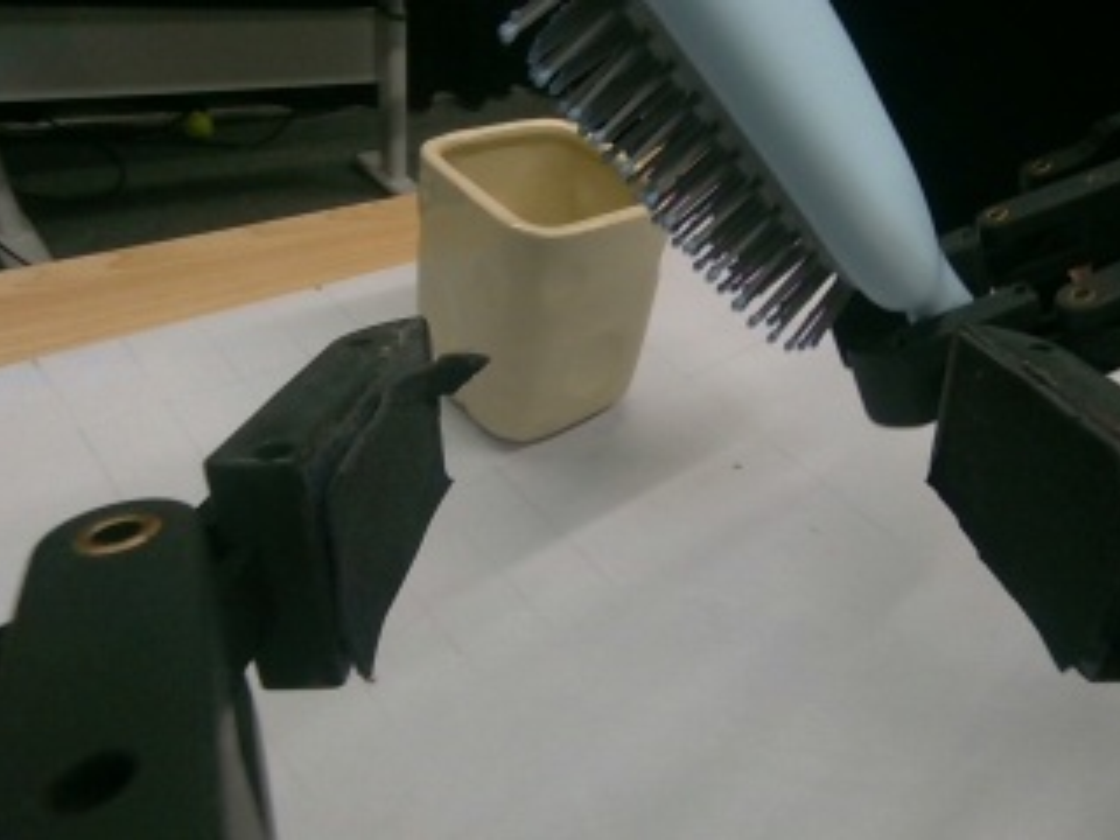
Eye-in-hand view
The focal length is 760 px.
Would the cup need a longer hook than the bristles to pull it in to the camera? yes
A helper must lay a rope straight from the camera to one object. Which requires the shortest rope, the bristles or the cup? the bristles
